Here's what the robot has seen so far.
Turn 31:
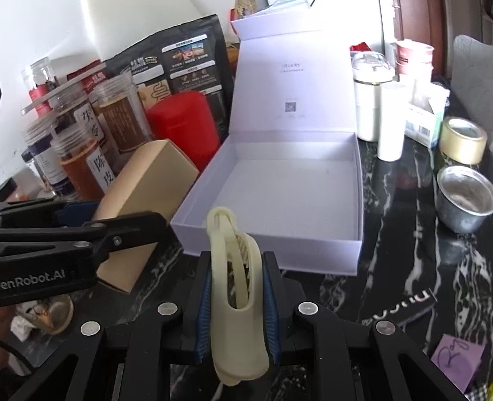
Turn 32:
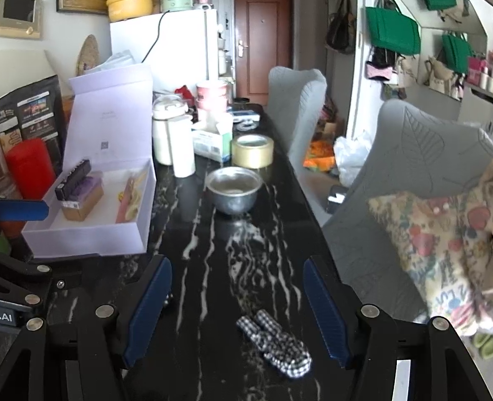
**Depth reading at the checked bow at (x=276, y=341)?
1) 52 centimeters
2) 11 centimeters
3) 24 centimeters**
3

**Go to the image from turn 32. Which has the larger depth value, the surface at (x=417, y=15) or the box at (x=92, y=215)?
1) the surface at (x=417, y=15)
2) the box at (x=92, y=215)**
1

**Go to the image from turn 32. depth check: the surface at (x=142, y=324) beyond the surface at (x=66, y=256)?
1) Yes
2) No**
2

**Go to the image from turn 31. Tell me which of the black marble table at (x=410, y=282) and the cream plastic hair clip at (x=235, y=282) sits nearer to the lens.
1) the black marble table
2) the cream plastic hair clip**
2

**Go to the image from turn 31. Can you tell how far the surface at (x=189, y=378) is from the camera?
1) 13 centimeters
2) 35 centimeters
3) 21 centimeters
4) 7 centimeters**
3

